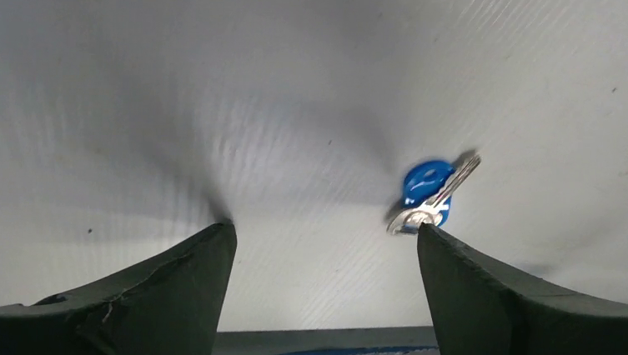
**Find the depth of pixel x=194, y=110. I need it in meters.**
I'd estimate 0.110 m.

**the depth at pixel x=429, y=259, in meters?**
That's 0.128 m.

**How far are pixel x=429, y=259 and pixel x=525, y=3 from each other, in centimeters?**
It comes to 8.6 cm.

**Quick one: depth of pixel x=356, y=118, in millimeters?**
Around 123 mm.

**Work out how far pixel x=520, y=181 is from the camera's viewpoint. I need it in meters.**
Somewhere near 0.169 m.

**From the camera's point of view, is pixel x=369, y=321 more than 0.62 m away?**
no

